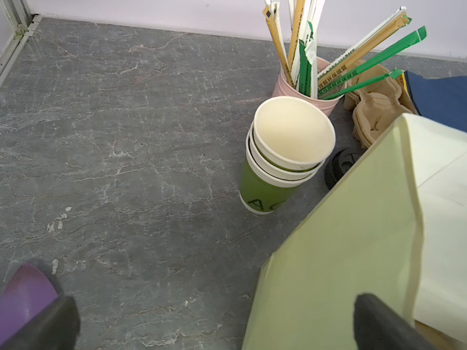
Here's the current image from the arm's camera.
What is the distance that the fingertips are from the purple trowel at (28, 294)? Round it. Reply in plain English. Straight-line range from the fingertips to the purple trowel at (28, 294): 30 cm.
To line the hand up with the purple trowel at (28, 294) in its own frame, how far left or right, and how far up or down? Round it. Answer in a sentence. In gripper coordinates, pointing the fingers straight at the purple trowel at (28, 294) calls for a shift of 19 cm to the left and 17 cm down.
